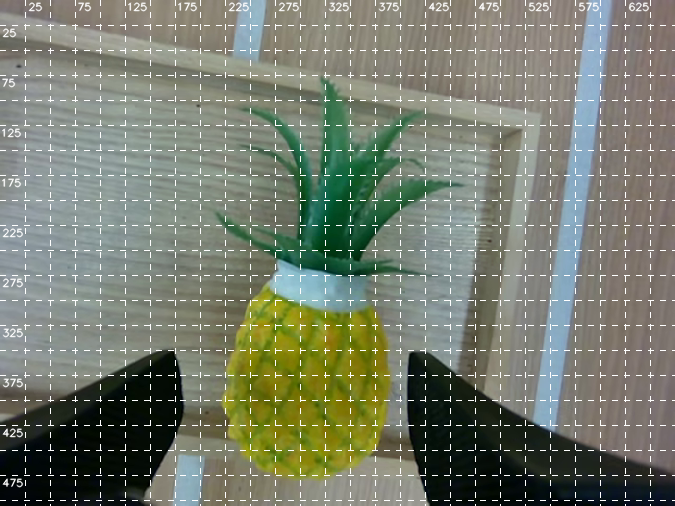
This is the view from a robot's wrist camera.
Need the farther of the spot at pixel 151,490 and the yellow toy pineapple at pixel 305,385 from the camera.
the spot at pixel 151,490
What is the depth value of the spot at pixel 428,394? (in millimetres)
98 millimetres
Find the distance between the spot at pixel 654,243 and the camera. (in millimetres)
199 millimetres
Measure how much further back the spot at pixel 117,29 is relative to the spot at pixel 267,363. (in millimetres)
54 millimetres
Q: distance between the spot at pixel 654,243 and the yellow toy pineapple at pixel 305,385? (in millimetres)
187 millimetres
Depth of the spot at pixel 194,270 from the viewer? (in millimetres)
176 millimetres
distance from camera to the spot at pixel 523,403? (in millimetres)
196 millimetres
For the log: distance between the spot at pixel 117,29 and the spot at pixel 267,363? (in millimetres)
164 millimetres
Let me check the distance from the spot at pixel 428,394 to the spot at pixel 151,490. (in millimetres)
155 millimetres
